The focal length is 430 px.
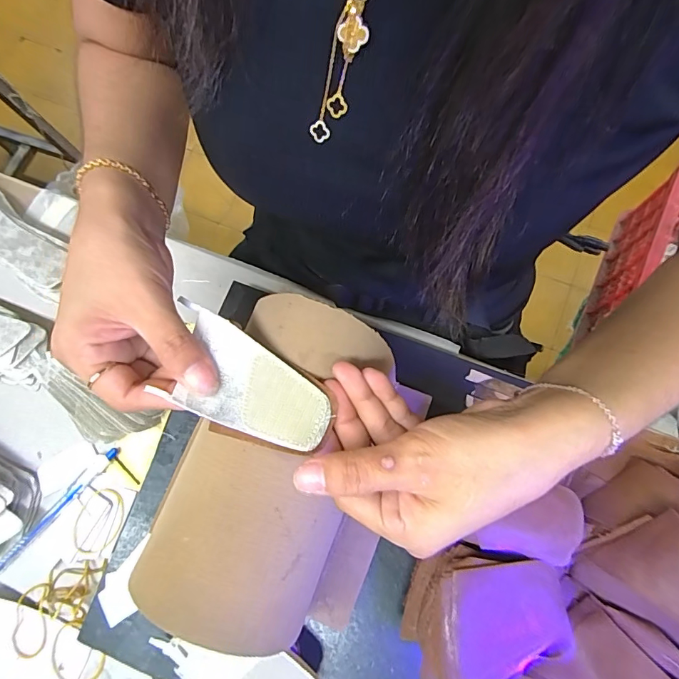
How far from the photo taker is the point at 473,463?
18.6cm

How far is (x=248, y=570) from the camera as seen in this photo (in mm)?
208

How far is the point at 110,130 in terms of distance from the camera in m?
0.275

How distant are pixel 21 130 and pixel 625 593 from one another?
1.645 meters

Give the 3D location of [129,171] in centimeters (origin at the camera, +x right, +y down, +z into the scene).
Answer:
(-12.5, -10.0, 25.5)

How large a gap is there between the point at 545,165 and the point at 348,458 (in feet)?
0.499

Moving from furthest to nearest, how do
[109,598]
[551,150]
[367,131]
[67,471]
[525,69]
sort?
[67,471], [109,598], [367,131], [551,150], [525,69]

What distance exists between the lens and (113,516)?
1.129 feet

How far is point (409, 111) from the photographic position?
18.9 centimetres

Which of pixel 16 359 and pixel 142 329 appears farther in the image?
pixel 16 359

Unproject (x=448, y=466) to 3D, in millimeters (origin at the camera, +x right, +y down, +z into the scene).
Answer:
(47, 56, 188)

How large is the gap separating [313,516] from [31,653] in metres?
0.278

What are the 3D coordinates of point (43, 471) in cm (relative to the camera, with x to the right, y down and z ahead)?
(-25.5, 11.4, 35.9)

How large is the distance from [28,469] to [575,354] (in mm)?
427

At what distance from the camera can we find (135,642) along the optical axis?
0.305m

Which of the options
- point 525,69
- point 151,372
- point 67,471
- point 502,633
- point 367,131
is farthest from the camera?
point 67,471

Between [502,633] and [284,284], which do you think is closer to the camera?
[502,633]

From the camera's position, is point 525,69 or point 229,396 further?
point 229,396

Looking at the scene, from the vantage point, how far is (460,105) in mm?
174

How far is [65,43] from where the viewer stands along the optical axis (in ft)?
5.324

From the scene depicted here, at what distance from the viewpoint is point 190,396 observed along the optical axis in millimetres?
216

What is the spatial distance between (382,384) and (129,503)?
0.255 meters

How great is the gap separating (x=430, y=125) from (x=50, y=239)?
1.209 ft
